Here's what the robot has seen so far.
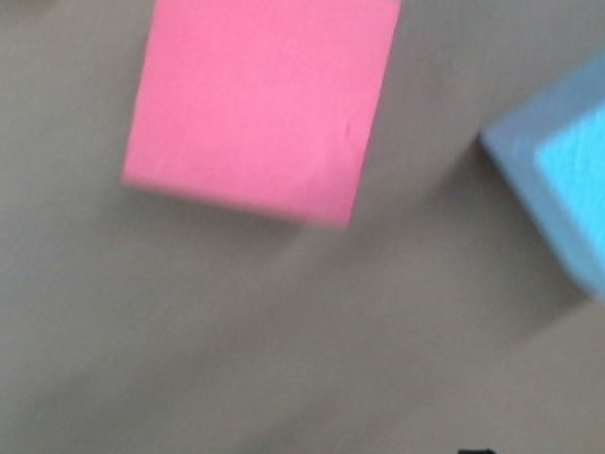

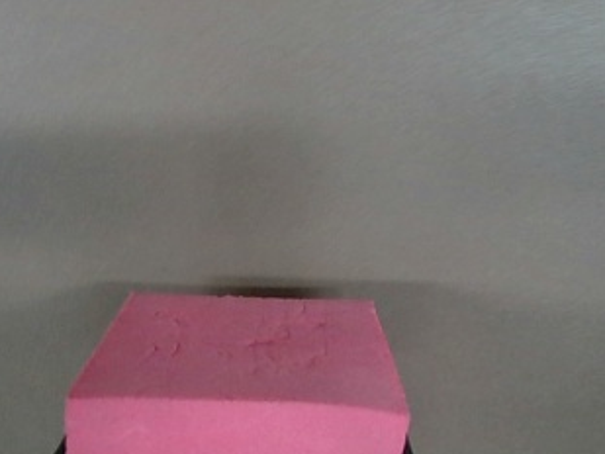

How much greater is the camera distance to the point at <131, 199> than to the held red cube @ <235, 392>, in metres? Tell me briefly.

Around 0.075m deeper.

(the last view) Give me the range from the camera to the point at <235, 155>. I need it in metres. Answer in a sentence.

That's 0.206m.

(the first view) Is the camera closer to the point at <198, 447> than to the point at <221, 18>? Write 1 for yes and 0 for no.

0

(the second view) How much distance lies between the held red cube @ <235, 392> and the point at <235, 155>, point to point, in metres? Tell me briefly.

About 0.088m.

